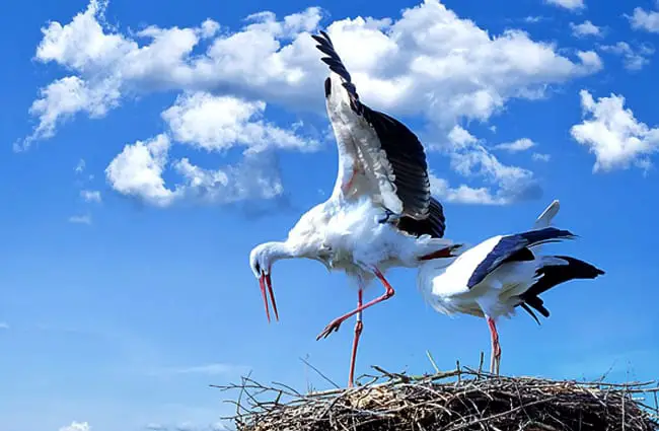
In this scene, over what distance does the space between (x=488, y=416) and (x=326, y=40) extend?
3.23 metres

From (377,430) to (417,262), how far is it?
2.43 m

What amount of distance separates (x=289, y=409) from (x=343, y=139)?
2407mm

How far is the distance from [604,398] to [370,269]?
2489 millimetres

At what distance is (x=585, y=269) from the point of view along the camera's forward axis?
298 inches

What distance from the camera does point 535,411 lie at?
6.19m

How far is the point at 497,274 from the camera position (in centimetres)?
738

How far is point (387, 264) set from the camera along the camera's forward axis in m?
8.49

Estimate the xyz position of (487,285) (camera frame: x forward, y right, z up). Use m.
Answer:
(7.40, 1.06, -0.47)

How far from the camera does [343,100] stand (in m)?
7.91

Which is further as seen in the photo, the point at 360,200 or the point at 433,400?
the point at 360,200

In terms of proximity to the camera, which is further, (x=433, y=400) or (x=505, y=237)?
(x=505, y=237)

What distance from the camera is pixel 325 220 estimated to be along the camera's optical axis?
8.62 metres

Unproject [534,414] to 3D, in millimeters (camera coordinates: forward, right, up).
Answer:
(6172, 1150, -1113)

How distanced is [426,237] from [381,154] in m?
0.77

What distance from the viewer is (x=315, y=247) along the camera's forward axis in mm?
8633

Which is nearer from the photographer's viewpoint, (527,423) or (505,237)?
(527,423)

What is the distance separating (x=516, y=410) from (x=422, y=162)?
100 inches

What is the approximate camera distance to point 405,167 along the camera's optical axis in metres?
8.12

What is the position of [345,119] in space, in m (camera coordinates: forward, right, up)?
(7.96, 0.11, 0.70)

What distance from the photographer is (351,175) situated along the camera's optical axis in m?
8.33
